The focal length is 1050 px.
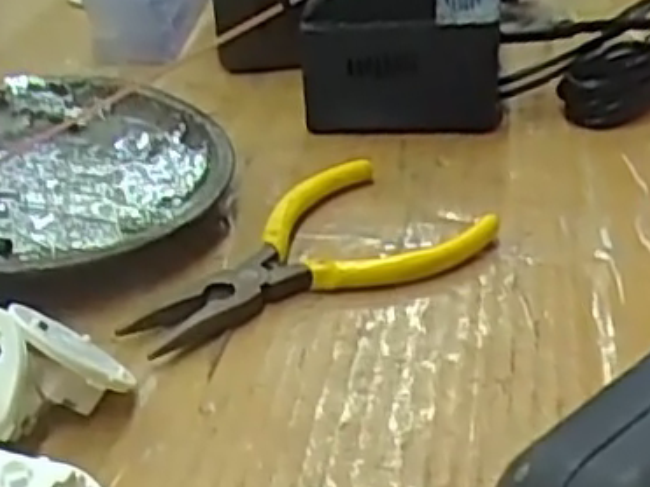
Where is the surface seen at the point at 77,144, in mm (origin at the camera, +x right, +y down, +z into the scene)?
(-97, -39, 411)

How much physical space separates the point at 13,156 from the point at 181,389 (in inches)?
6.09

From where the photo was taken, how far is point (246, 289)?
1.042 ft

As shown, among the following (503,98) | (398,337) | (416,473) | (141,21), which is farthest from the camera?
(141,21)

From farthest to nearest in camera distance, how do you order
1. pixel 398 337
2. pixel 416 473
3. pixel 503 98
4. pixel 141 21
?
pixel 141 21 → pixel 503 98 → pixel 398 337 → pixel 416 473

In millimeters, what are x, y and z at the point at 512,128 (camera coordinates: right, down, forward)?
(75, -46, 430)

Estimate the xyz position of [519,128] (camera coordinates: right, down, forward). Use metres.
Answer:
(0.078, -0.046, 0.432)

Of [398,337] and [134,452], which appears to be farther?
[398,337]

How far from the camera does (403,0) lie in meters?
0.405

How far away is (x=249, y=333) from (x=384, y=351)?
40 mm

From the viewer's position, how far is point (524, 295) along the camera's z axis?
0.326 meters

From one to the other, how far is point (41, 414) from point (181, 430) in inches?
1.46

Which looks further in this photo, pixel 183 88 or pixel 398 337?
pixel 183 88

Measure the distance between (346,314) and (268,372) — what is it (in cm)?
3.6

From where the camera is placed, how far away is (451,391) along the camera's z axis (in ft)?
0.944

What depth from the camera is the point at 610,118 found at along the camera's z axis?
42.2cm

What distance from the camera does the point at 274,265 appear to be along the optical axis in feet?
1.074

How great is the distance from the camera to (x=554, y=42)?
0.438 metres

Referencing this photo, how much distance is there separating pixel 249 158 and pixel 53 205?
0.077 m

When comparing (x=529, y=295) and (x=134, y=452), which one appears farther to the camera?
(x=529, y=295)

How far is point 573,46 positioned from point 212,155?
0.521ft

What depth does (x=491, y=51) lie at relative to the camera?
41.5 cm

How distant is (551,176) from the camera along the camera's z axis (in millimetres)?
396
